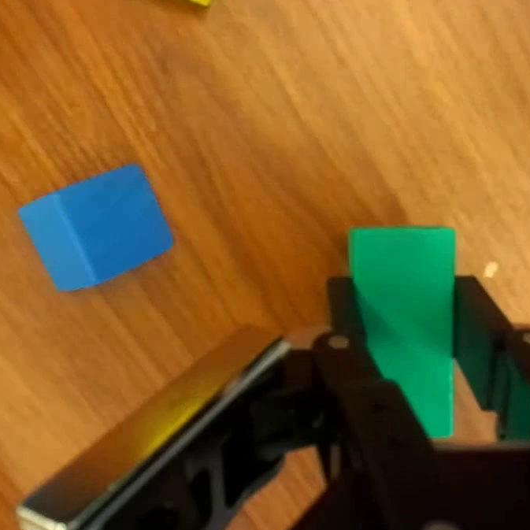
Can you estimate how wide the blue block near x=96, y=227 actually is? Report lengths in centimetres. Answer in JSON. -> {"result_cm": 3.8}
